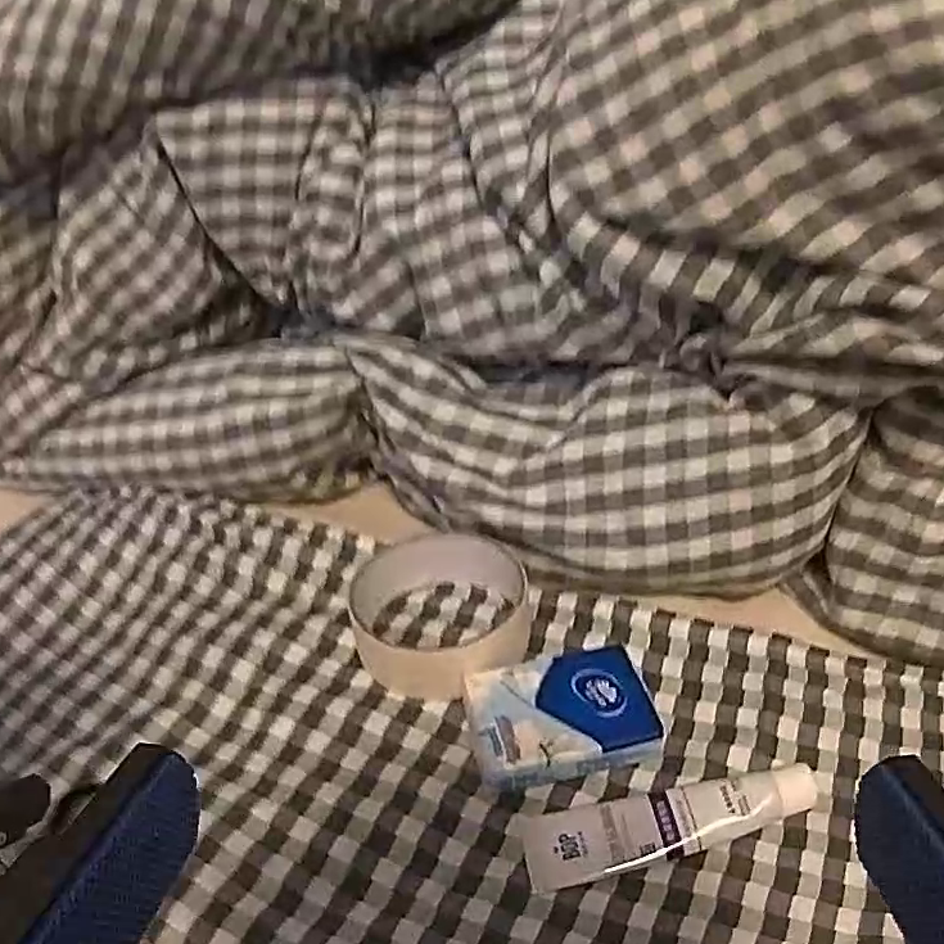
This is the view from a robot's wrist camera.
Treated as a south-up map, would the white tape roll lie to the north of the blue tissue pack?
No.
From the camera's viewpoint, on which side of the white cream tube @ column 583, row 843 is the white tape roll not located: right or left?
Right.
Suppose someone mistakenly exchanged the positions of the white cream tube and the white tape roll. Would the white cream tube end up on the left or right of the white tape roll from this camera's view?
Left.
